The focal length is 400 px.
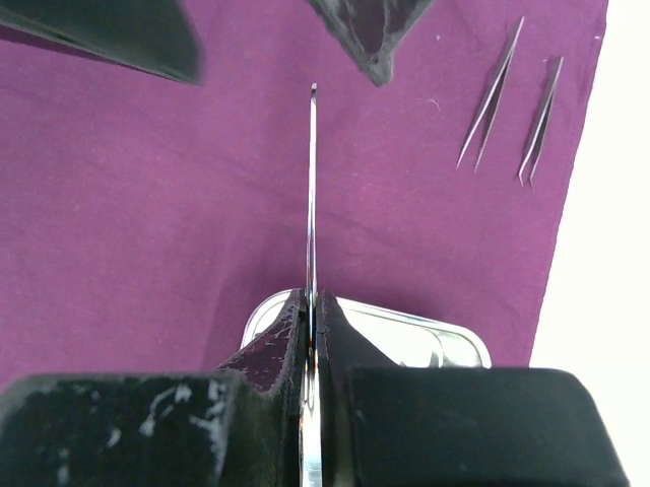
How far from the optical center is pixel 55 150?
232 millimetres

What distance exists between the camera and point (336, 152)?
28.0 centimetres

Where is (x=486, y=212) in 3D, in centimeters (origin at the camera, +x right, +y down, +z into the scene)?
(12.7, -2.7, 31.2)

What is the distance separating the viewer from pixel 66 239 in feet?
0.758

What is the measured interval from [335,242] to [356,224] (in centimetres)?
2.1

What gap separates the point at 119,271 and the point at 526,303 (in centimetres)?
29.8

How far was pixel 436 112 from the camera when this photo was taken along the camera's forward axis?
0.998 ft

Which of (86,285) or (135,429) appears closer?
(135,429)

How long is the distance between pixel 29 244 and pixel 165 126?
0.104 metres

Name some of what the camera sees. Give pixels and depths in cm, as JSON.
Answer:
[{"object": "thin metal instrument", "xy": [313, 183], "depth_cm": 27.1}]

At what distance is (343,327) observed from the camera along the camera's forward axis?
0.108m

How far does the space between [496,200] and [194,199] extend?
0.746 feet

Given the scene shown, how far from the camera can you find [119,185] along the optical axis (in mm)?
240

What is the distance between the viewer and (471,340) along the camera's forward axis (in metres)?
0.251

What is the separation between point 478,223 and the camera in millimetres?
309

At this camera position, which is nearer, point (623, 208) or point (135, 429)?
point (135, 429)

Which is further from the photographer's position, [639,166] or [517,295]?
[639,166]

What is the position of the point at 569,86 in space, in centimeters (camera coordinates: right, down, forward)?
(21.3, -14.0, 34.2)
